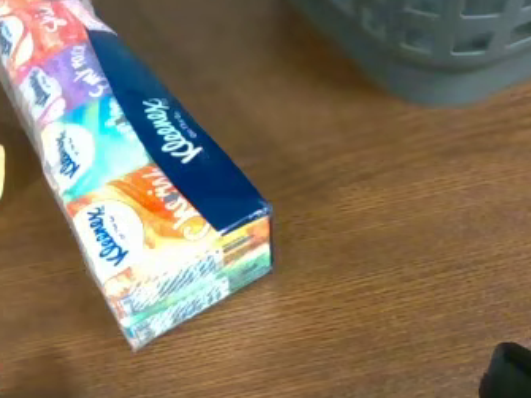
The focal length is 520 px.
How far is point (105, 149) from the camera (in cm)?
23.0
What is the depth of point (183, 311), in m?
0.223
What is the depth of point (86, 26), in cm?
29.3
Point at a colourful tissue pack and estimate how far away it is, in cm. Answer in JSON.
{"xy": [165, 210], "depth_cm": 20.7}
